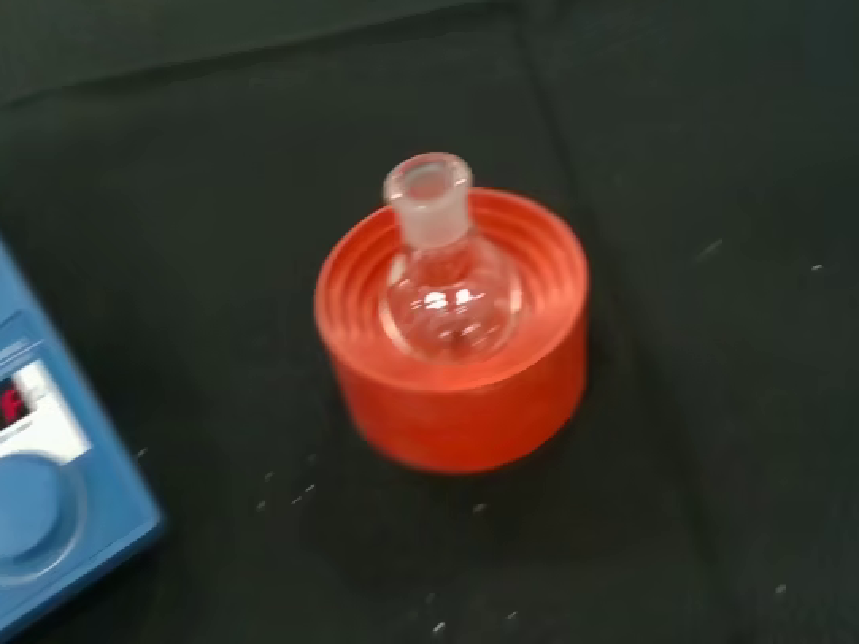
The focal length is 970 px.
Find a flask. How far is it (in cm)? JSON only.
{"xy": [446, 279], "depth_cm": 33.0}
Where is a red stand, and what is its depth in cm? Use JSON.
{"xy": [454, 389], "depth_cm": 30.9}
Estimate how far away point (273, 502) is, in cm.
34.9
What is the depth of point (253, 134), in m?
0.493
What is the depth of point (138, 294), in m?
0.430
